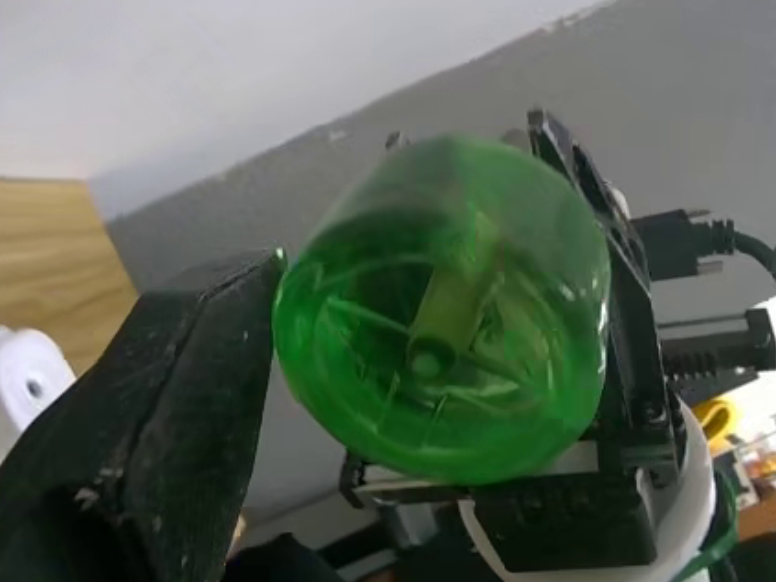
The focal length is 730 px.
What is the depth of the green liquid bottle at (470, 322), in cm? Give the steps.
True span ~ 4.3 cm
Endpoints: (327, 220), (596, 412)
Span in the image = sqrt((596 - 327)**2 + (412 - 220)**2) = 330 px
Distance from the camera = focal length * true span / span in the image = 730 * 4.3 / 330 = 9.5 cm
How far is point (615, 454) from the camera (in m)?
0.14
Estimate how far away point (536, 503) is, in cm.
15.3
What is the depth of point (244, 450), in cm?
8.2
